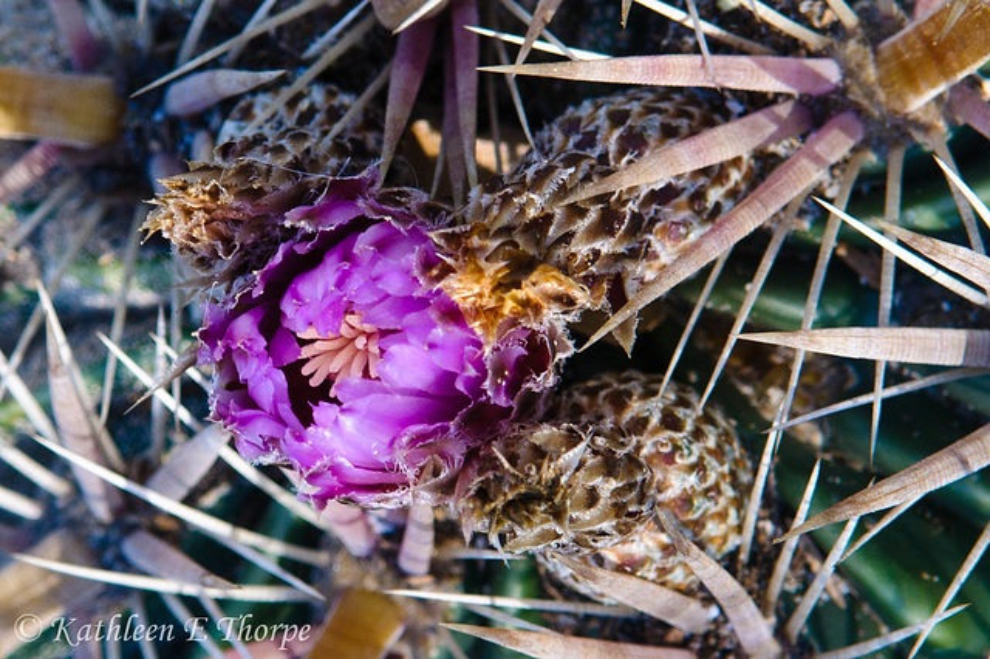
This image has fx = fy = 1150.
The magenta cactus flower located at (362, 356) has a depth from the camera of 15.0 cm.
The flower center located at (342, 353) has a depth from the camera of 15.0 cm.
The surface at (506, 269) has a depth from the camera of 13.5 cm.
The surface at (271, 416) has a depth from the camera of 14.5 cm.
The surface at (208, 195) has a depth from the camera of 14.3 cm.
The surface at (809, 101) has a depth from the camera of 16.5 cm.
